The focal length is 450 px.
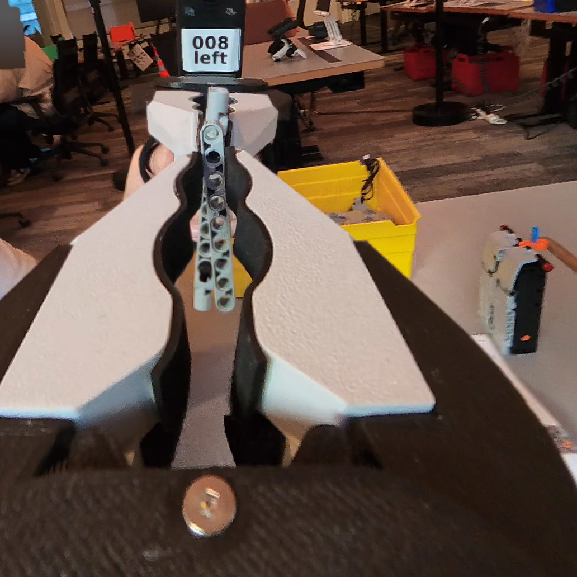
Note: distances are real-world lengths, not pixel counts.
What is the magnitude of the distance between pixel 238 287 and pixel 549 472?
21.93 inches

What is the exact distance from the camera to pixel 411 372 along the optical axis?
77mm

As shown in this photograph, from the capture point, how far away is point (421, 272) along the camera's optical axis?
2.142ft

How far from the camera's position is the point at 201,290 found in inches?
6.34

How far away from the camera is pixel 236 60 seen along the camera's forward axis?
0.28 metres

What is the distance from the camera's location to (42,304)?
0.252 feet

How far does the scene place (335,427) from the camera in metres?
0.07

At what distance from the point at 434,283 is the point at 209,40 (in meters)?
0.46

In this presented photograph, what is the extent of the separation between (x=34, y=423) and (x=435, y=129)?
3465mm

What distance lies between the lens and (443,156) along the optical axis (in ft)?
9.11

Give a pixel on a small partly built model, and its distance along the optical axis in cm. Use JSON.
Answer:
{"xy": [514, 291], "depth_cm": 48.1}

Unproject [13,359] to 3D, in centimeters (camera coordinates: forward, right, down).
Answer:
(6.9, -4.3, 1.1)

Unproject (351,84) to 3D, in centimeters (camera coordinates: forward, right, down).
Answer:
(180.3, 25.9, -86.2)

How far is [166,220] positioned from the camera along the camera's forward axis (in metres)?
0.10
